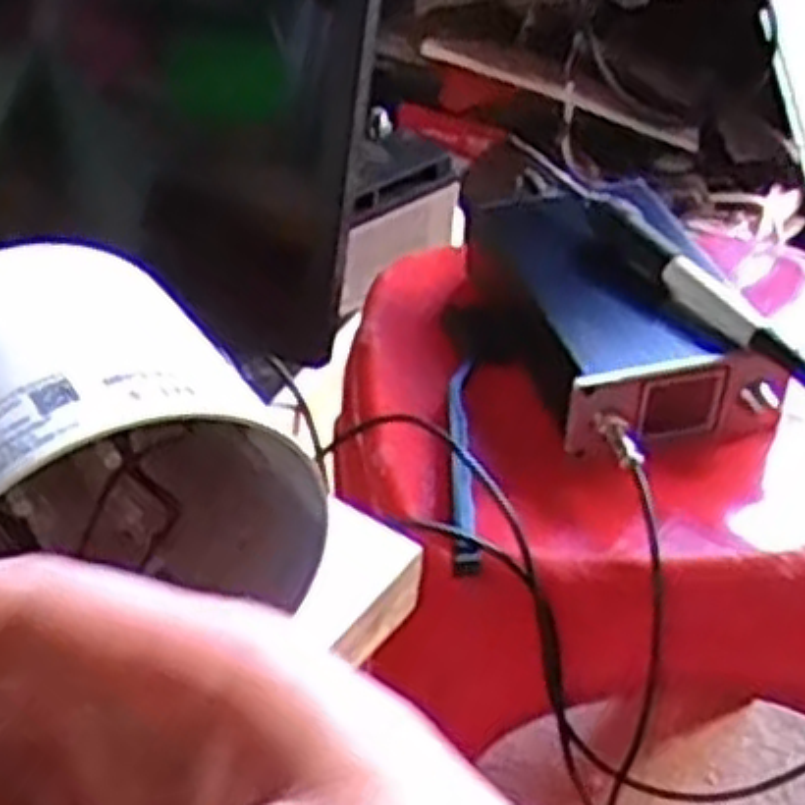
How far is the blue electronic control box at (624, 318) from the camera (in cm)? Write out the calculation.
Endpoints: (469, 209), (747, 434)
Actual size ≈ 18.0 cm
Apparent size = sqrt((747 - 469)^2 + (434 - 209)^2) = 358 px
Focal length ≈ 1230 px
Depth = focal length * actual size / apparent size = 1230 * 18.0 / 358 = 61.8 cm
